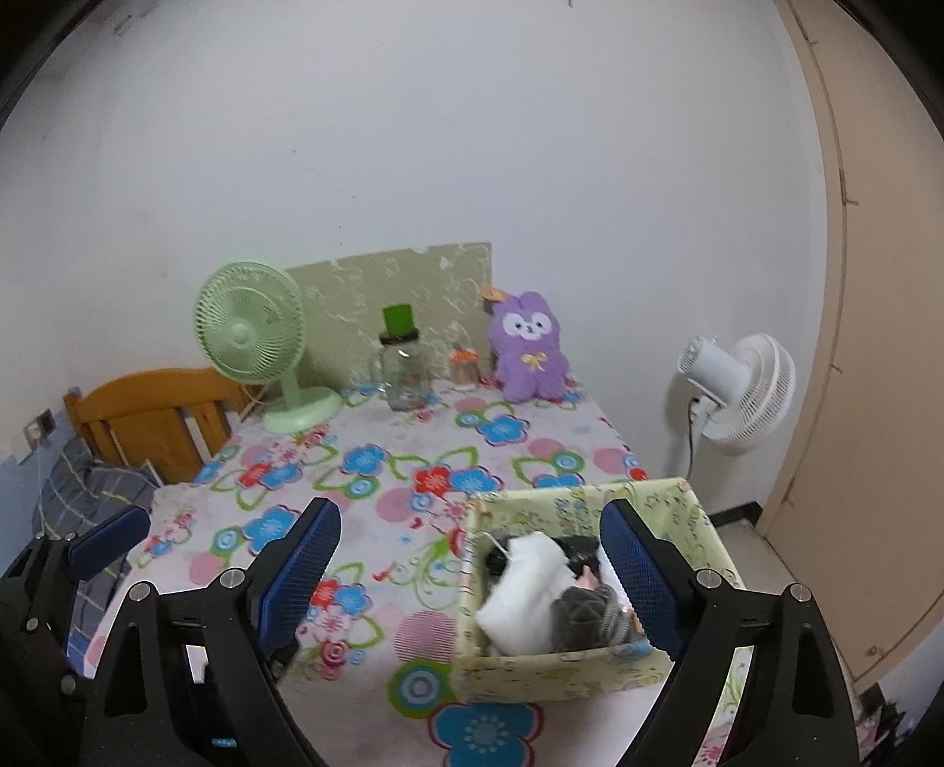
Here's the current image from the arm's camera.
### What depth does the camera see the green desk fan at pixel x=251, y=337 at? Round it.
49 cm

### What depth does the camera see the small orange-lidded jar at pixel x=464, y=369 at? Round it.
70 cm

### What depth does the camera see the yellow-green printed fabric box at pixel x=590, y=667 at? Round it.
16 cm

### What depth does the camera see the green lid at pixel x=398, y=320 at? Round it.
60 cm

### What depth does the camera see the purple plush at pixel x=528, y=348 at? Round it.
64 cm

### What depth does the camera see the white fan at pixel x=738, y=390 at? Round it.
62 cm

